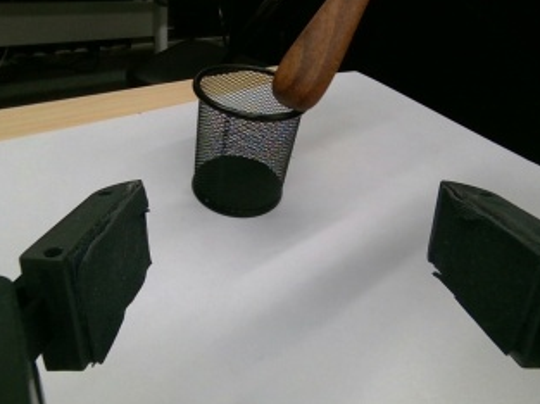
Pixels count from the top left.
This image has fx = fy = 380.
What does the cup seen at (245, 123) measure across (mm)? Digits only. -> 76
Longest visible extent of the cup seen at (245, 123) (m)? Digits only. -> 0.13
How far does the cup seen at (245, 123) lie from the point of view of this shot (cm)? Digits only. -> 26
